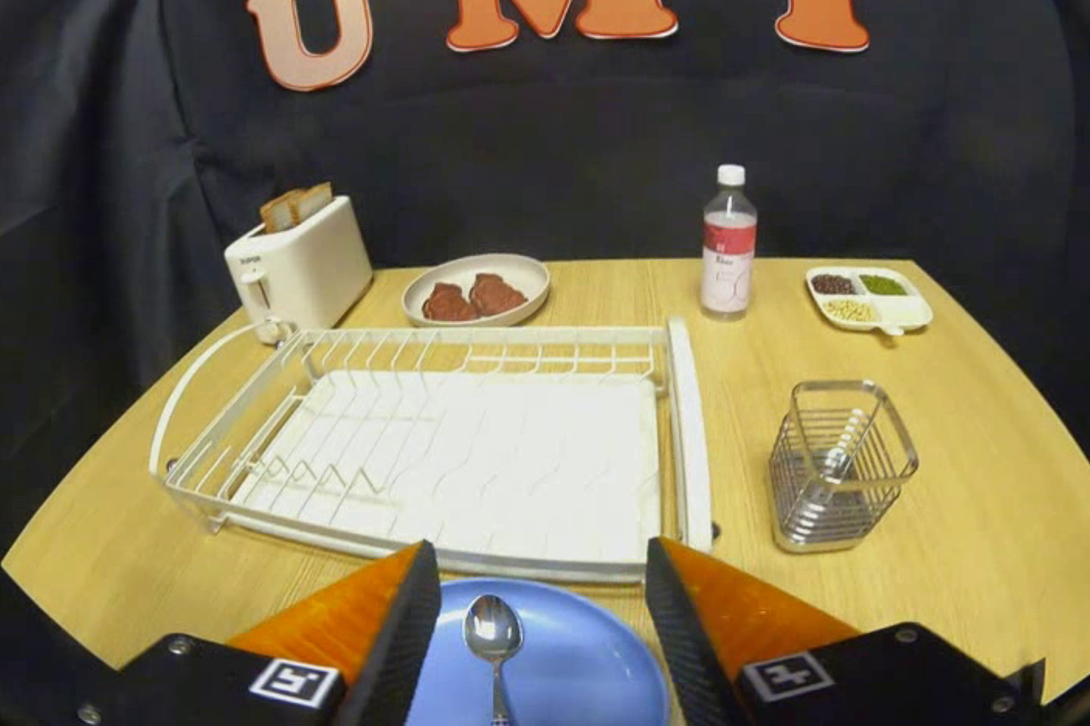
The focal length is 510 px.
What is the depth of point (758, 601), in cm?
9.6
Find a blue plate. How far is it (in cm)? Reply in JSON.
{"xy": [580, 677], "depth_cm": 22.0}
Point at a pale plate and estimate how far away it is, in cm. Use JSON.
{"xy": [512, 266], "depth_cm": 69.8}
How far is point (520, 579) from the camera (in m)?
0.28
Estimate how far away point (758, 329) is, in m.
0.52
